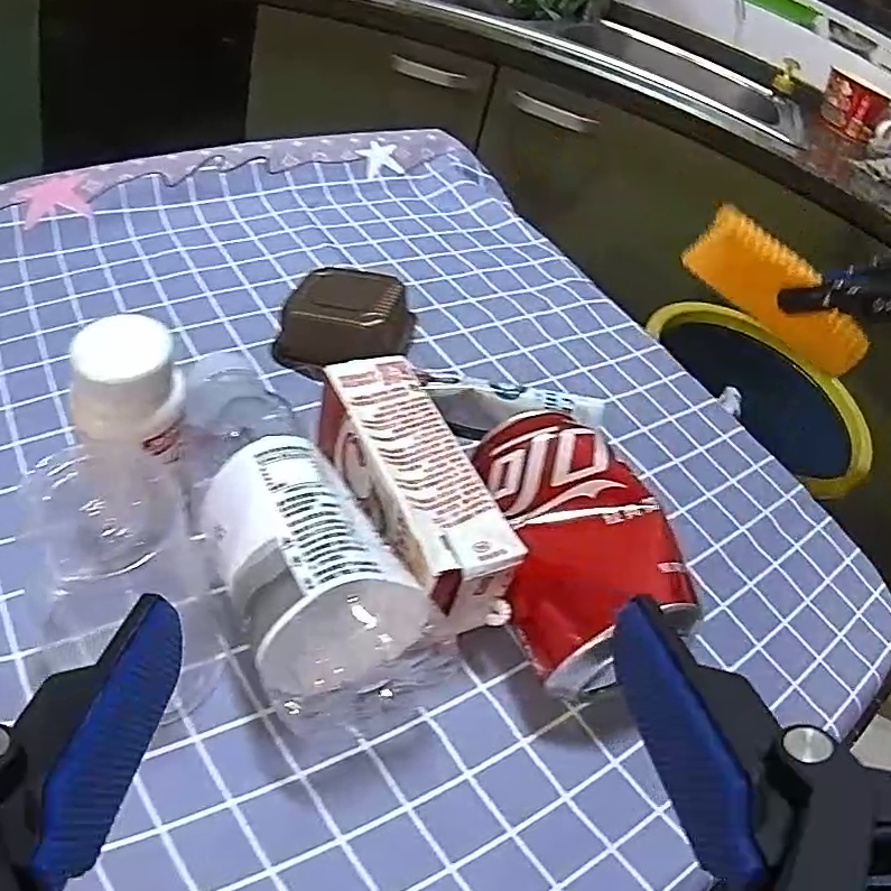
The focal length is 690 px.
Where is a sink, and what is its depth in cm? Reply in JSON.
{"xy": [670, 58], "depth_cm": 97.9}
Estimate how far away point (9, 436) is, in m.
0.29
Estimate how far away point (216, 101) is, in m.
1.03
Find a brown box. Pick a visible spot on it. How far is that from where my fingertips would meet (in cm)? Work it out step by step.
Where the fingertips would meet: at (394, 609), depth ≈ 13.1 cm
Brown box: at (346, 319), depth ≈ 34.4 cm
Ahead = object depth − fingertip depth = 34.4 − 13.1 = 21.3 cm
Right of the fingertips ≈ -2.4 cm
Down from the fingertips ≈ -9.0 cm
Distance = √(ahead² + right² + down²) = √(21.3² + (-2.4)² + (-9.0)²) = 23.2 cm
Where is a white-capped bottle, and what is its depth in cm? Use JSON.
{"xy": [122, 381], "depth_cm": 22.1}
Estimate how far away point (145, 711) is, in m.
0.10
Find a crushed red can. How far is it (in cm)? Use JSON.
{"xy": [587, 521], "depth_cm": 24.9}
